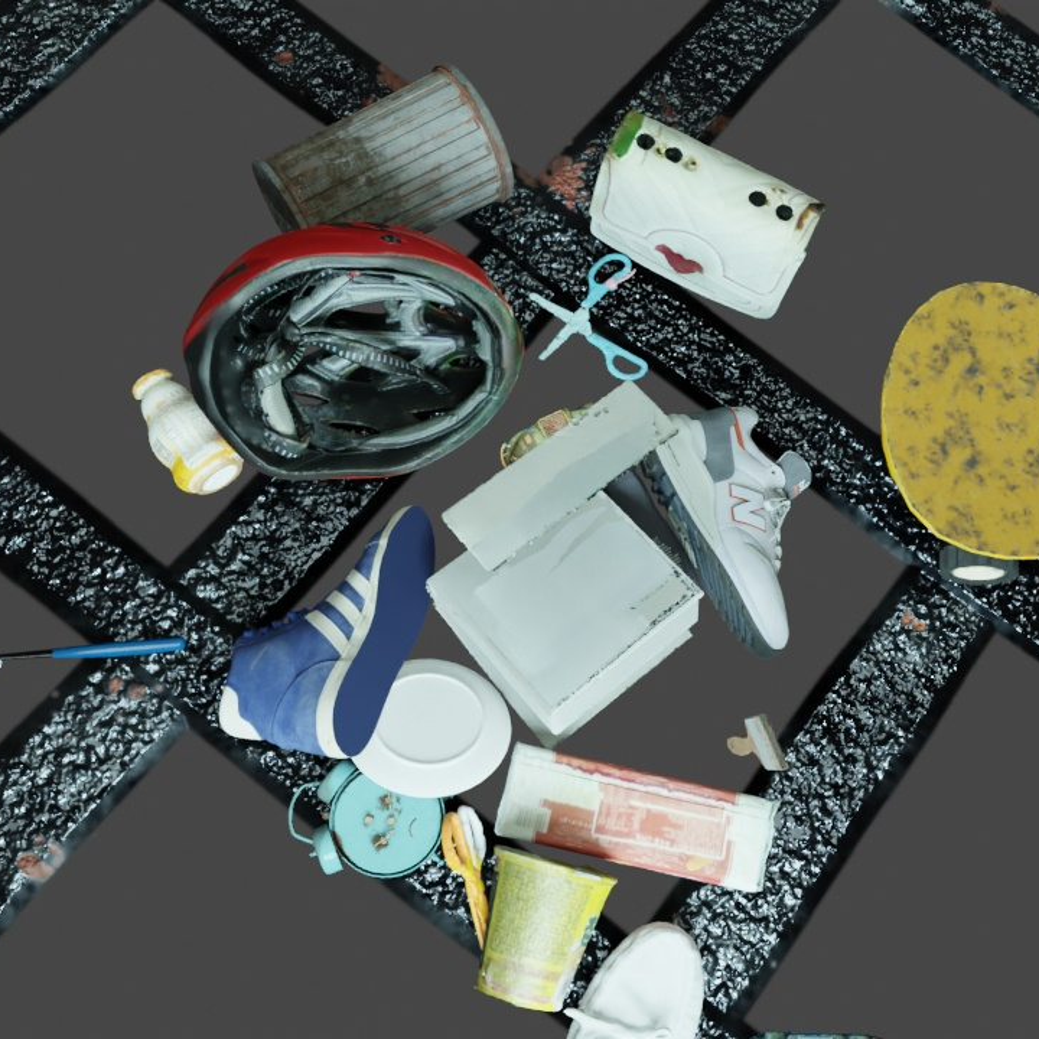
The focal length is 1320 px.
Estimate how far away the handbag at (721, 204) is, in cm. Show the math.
Edge pixels: (600, 162), (803, 263)
True size parallel to the image plane ≈ 20.7 cm
Size in pixels = √((803 - 600)² + (263 - 162)²) = 227 px
Depth = focal length × true size / size in pixels = 1320 × 20.7 / 227 = 120.4 cm
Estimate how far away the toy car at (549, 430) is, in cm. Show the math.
Edge pixels: (500, 464), (587, 405)
True size parallel to the image plane ≈ 9.3 cm
Size in pixels = √((587 - 500)² + (464 - 405)²) = 105 px
Depth = focal length × true size / size in pixels = 1320 × 9.3 / 105 = 116.9 cm
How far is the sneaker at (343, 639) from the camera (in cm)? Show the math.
Edge pixels: (411, 506), (296, 752)
True size parallel to the image plane ≈ 22.2 cm
Size in pixels = √((411 - 296)² + (752 - 506)²) = 272 px
Depth = focal length × true size / size in pixels = 1320 × 22.2 / 272 = 107.7 cm
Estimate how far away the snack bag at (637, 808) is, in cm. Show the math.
Edge pixels: (503, 788), (769, 850)
True size parallel to the image plane ≈ 22.4 cm
Size in pixels = √((769 - 503)² + (850 - 788)²) = 273 px
Depth = focal length × true size / size in pixels = 1320 × 22.4 / 273 = 108.3 cm
